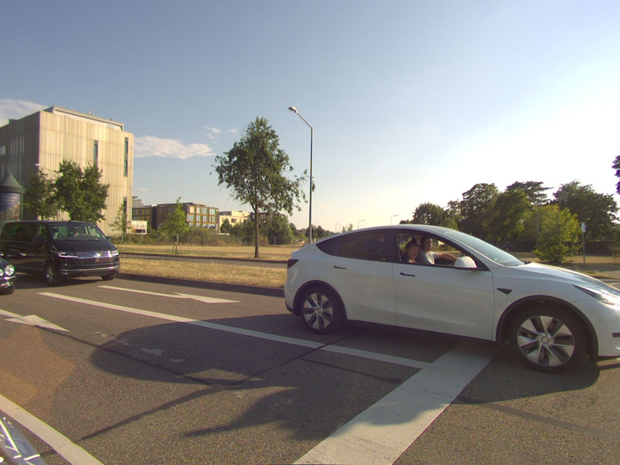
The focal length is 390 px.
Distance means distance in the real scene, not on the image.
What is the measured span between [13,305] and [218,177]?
2366cm

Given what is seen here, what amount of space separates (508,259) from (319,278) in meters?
2.54

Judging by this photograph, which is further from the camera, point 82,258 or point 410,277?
point 82,258

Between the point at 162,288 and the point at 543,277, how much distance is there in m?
8.96

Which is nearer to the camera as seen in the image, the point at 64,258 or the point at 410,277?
the point at 410,277

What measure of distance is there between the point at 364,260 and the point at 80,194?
4968 centimetres

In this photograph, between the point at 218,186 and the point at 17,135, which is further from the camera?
the point at 17,135

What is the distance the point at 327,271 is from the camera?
5.65m

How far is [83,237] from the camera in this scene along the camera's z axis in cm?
1190

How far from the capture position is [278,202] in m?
31.5

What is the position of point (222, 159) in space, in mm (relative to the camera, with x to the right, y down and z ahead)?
(-6405, -5213, 28286)

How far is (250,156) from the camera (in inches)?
1093

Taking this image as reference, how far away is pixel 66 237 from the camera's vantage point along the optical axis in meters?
11.5

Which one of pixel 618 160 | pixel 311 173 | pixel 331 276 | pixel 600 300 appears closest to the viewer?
pixel 600 300

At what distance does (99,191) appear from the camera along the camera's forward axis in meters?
48.7

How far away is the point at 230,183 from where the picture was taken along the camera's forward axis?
3077cm

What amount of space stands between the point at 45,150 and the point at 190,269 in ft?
240

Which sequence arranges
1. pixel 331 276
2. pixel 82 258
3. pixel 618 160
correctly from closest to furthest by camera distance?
pixel 331 276
pixel 82 258
pixel 618 160

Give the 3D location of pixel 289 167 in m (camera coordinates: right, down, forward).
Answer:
(-1.63, -5.07, 31.08)

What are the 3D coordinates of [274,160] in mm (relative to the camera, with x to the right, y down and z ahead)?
(-2620, -5262, 29030)

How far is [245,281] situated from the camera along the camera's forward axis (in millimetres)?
10397

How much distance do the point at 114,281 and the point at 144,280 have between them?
853mm

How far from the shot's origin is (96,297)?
8814mm
